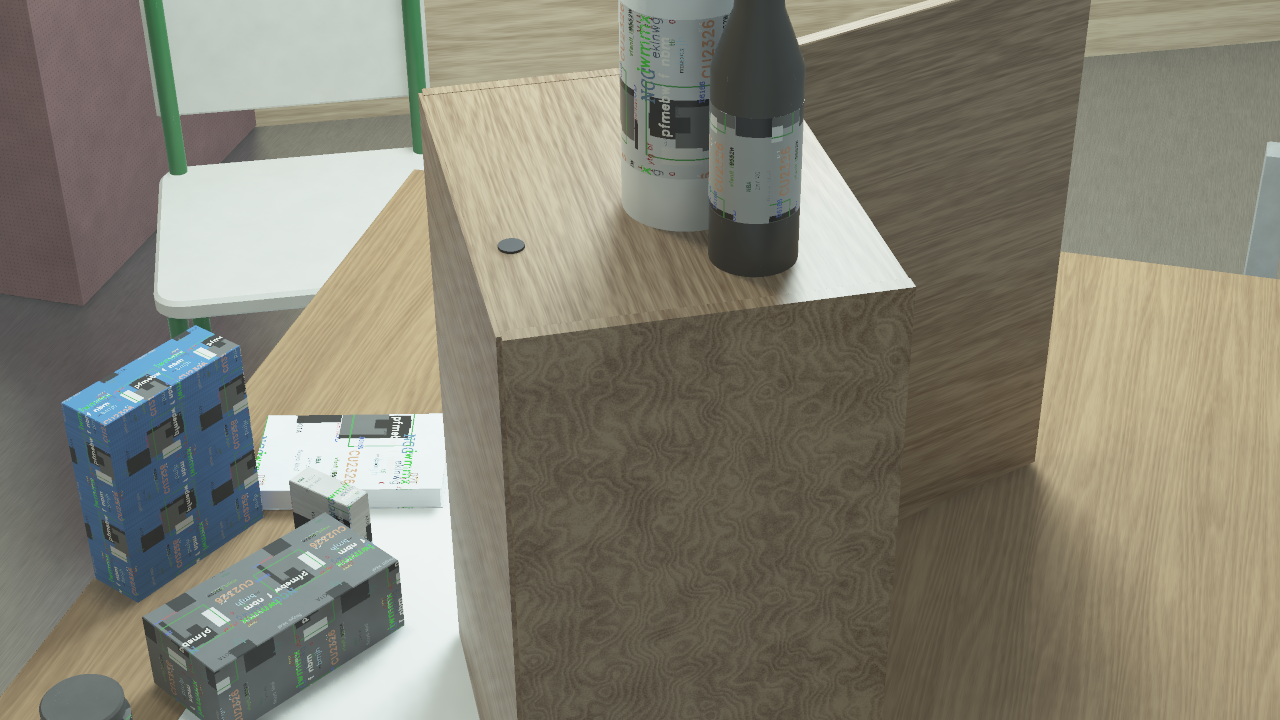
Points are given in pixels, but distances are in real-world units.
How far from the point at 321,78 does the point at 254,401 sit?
1.06 m

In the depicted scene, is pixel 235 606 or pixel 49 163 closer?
pixel 235 606

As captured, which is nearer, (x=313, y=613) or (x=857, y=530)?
(x=857, y=530)

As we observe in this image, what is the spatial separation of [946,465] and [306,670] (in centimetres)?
65.0

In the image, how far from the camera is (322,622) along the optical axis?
1.78 m

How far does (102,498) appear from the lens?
185.0cm

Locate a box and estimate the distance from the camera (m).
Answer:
(274, 621), 1.756 m

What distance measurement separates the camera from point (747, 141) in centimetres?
127.3

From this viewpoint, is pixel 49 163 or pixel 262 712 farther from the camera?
pixel 49 163

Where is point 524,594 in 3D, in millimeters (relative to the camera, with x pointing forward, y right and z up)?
(1379, -79, -159)

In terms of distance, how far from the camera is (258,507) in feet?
6.54

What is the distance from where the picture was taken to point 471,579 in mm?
1661

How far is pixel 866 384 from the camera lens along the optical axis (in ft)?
4.42

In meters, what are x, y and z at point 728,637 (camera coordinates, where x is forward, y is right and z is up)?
(1.443, 0.063, -0.197)

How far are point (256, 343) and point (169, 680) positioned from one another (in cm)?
186.8

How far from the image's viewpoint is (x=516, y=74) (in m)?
4.35

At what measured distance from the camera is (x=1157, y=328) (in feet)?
7.49

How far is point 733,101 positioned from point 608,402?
0.686 ft
